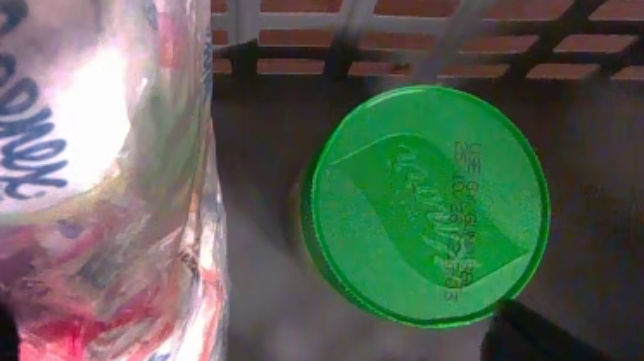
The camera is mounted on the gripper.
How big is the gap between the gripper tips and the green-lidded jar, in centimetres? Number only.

6.7

